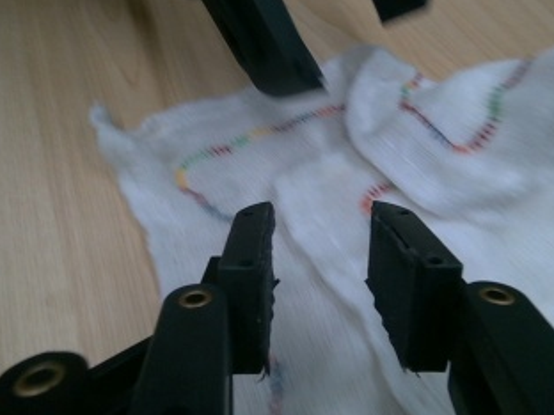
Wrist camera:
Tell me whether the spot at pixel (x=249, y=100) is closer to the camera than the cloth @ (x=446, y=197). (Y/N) N
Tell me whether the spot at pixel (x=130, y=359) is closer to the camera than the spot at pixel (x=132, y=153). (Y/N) Y
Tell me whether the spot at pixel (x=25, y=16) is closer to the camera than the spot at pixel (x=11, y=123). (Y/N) N
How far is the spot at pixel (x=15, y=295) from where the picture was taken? Estimated at 13.2cm.
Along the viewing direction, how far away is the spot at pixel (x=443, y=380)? I'd estimate 11.2cm.
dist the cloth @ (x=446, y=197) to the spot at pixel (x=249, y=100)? Approximately 10.1cm.
